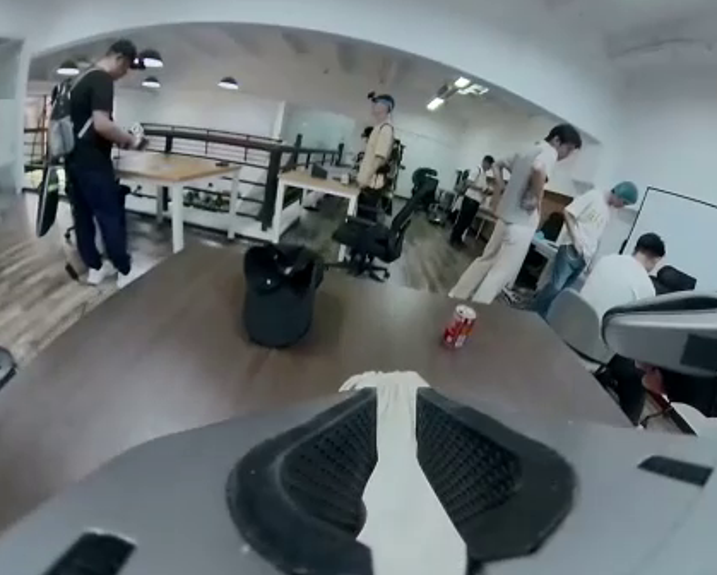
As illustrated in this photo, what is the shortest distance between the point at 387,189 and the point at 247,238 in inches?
61.60

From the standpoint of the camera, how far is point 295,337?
0.467m

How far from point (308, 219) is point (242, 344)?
3.092 meters

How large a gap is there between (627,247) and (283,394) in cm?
311.4

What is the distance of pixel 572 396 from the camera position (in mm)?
460

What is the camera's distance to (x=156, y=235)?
7.675 feet

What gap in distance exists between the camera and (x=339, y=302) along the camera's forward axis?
0.653m

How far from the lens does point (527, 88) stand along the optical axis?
178.9 cm

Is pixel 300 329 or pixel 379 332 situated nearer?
pixel 300 329

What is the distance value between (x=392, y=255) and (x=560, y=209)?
2.804 m

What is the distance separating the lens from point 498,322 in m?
0.708

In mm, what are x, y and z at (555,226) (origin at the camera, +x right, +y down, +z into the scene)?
(2740, -819, 2925)

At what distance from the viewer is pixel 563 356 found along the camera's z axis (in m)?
0.591

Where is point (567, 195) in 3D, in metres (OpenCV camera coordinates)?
(2.822, -1.220, 2.696)

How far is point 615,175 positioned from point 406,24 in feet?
8.996

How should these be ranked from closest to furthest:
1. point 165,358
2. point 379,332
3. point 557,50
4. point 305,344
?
point 165,358 < point 305,344 < point 379,332 < point 557,50

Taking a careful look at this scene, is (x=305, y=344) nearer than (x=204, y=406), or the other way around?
(x=204, y=406)

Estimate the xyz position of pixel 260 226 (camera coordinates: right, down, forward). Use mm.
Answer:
(-1091, -656, 2778)

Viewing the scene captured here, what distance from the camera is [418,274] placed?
2.886 meters

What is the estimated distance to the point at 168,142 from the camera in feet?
7.458

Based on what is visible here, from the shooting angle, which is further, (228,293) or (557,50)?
(557,50)

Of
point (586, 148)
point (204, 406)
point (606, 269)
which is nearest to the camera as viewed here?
point (204, 406)

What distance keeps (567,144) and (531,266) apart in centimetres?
247.0
